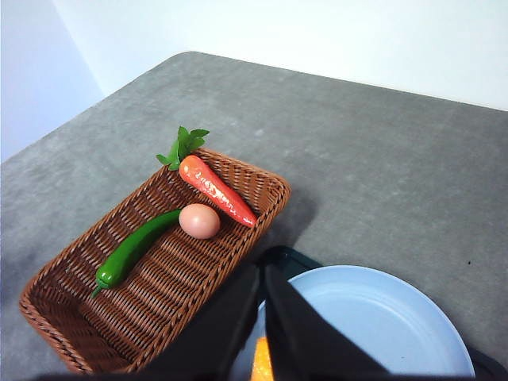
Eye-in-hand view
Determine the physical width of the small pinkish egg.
2 inches.
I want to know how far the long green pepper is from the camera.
17 inches.
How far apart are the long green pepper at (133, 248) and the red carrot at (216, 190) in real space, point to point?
5 inches.
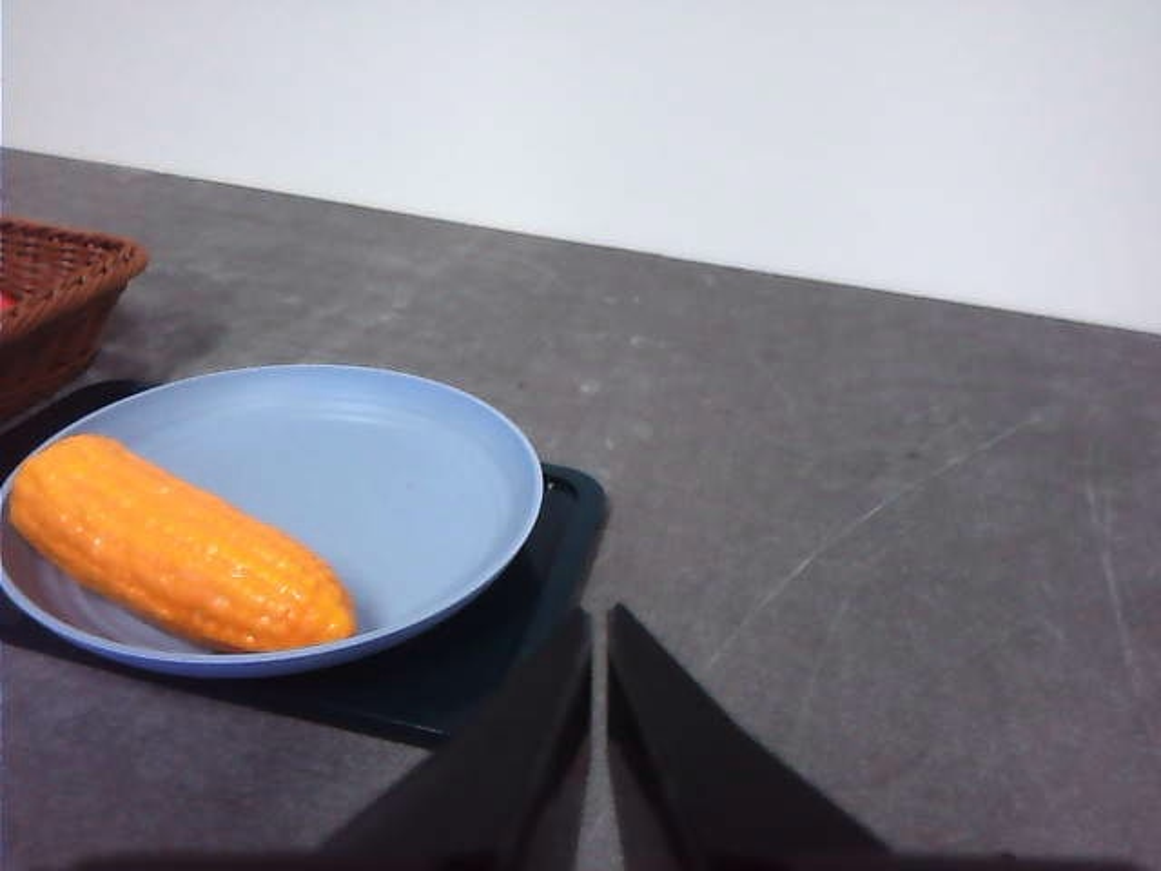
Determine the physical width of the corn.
2 inches.
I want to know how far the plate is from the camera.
15 inches.
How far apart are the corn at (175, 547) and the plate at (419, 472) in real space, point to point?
5 inches.
